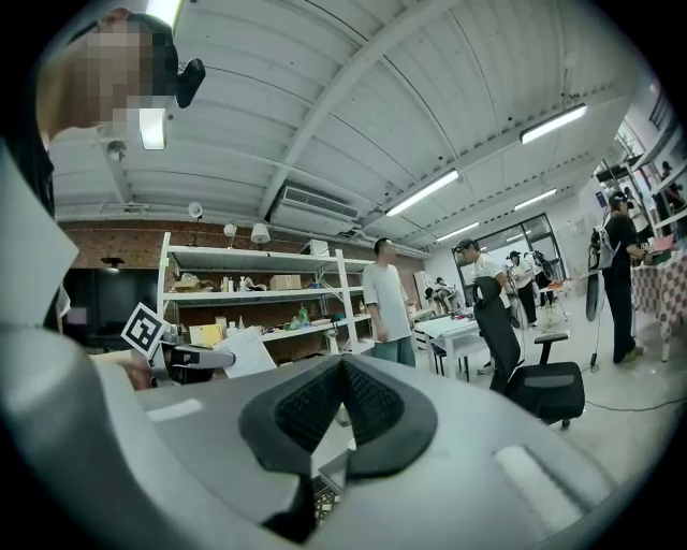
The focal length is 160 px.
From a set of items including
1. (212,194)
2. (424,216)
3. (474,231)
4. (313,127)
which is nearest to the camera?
(313,127)

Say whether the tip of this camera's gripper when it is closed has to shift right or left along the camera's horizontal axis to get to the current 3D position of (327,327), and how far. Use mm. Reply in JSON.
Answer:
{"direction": "left", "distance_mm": 192}

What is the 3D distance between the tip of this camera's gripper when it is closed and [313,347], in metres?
2.443

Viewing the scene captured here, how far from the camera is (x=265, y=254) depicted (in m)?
1.565

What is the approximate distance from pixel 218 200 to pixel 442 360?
4.189m

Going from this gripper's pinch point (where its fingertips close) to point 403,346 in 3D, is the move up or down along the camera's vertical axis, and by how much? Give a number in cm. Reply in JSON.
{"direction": "down", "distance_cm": 64.1}

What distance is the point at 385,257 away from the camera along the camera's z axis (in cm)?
160.0

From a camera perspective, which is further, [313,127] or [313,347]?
[313,347]

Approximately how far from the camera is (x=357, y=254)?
136.80 inches

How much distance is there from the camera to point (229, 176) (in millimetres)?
1542

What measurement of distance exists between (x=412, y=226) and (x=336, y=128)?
10.239 feet

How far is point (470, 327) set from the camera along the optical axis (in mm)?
1191

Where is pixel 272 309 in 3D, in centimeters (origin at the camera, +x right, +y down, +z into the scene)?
(-97.2, 47.5, 201.8)

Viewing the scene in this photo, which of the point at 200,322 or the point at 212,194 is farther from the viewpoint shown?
the point at 212,194

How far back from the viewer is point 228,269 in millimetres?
1723

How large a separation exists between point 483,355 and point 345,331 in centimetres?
225.7

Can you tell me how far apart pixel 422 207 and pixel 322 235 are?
2146mm

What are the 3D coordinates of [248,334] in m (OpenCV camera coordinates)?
(-0.188, 0.117, 0.276)

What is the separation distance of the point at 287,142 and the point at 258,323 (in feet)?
6.974

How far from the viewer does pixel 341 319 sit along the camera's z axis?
6.602 feet

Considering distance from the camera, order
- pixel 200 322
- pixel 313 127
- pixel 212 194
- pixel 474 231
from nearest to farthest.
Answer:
1. pixel 313 127
2. pixel 200 322
3. pixel 212 194
4. pixel 474 231

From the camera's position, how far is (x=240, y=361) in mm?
244

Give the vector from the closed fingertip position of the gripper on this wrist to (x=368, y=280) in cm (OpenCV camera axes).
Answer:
(23.3, 1.1, 142.8)

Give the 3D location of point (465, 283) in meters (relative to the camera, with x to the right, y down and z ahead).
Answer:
(4.060, 0.297, 4.726)

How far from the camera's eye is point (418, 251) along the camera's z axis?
4642mm

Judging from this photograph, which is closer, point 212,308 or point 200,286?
point 200,286

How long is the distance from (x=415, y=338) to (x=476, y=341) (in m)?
1.983
